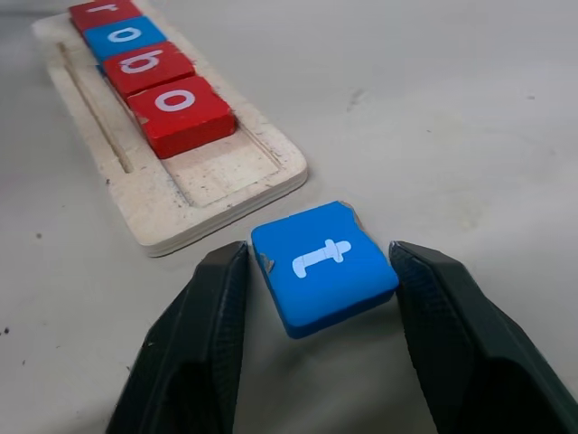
Taking depth into account, the wooden tray at (172,212) and the surface at (346,199) are 5 centimeters apart.
The distance between the lens and the wooden tray at (172,212) is 10 centimeters.
Measured in 3D, the distance from the surface at (13,267) to the surface at (421,363) is 11 centimeters.
Measured from the camera, the farther of the surface at (421,363) and the surface at (484,222) is the surface at (484,222).
Measured from the camera, the farther of the surface at (148,14) and the surface at (346,199) is the surface at (148,14).
The distance from the surface at (484,222) to the surface at (28,252) is 13 centimeters.
Straight-line distance, the surface at (335,311) to the surface at (148,14): 18 centimeters.
